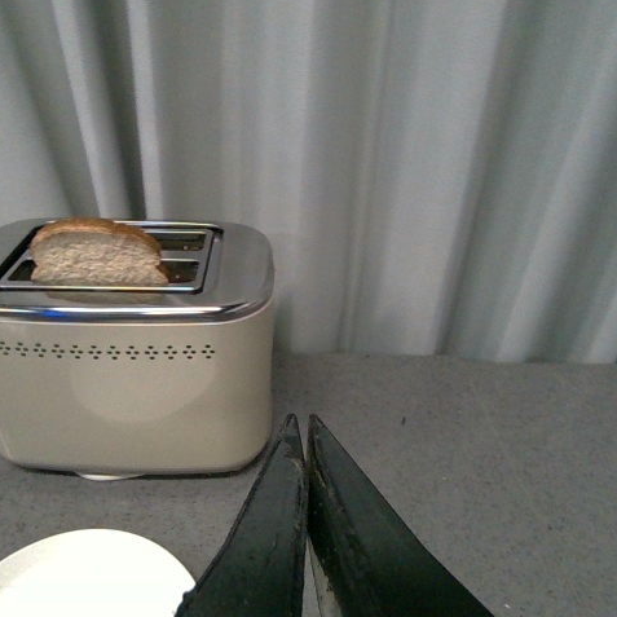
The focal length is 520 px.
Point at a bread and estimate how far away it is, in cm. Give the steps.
Location: (74, 251)
Endpoints: (30, 250), (159, 252)
Apparent size = √((159 − 30)² + (252 − 250)²) = 129 px
Actual size ≈ 9.3 cm
Depth = focal length × actual size / apparent size = 520 × 9.3 / 129 = 37.5 cm
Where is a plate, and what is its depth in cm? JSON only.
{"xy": [86, 572], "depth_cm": 37.7}
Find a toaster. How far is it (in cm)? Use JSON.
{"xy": [97, 380], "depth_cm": 38.3}
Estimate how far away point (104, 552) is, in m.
0.38
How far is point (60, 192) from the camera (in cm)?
53.1
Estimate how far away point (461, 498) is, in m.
0.43
